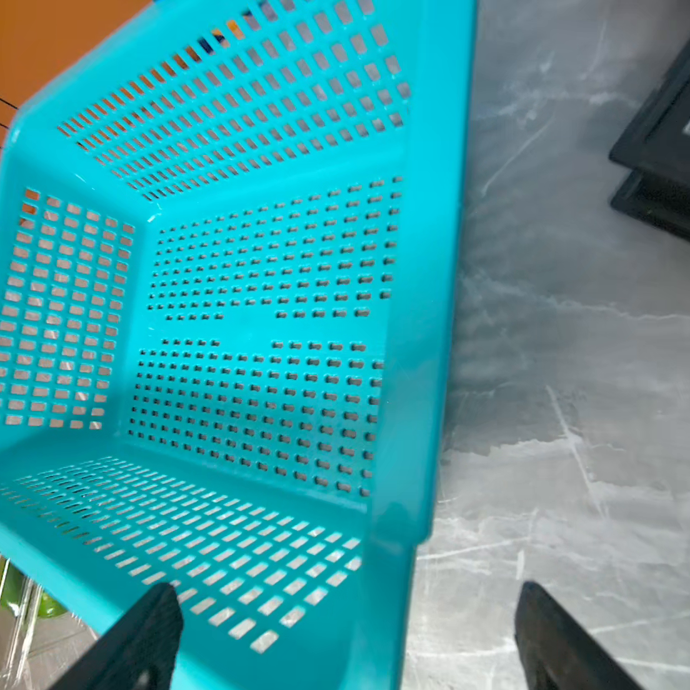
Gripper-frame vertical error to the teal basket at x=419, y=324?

Up: 49 millimeters.

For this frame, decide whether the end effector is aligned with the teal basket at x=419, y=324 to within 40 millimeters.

No.

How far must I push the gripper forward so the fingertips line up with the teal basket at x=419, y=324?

Approx. 39 millimeters.

